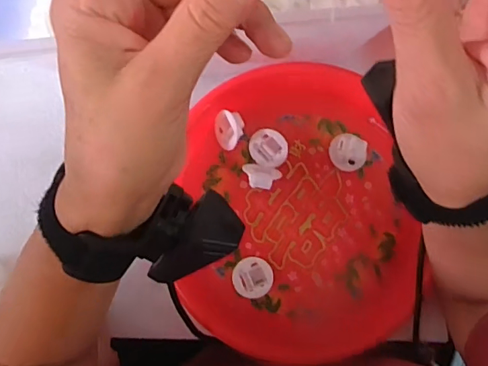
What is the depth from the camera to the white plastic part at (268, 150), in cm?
39.8
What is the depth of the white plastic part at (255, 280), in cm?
39.1
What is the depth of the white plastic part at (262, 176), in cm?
39.6
